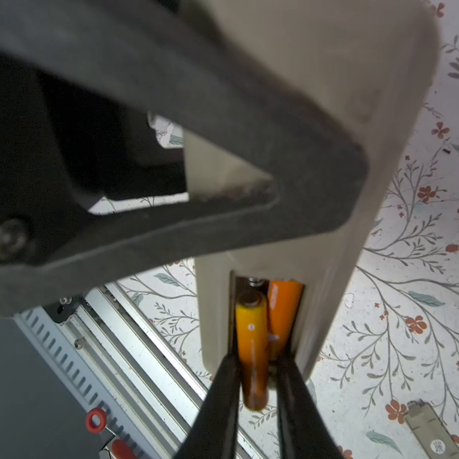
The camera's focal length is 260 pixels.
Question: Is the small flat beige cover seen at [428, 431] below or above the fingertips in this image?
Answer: below

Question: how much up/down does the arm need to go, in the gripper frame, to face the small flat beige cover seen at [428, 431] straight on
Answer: 0.156 m down

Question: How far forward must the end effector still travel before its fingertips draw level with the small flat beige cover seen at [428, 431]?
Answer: 0.056 m

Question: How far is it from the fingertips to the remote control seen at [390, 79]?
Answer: 0.092 m

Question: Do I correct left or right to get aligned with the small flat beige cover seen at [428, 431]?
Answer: right

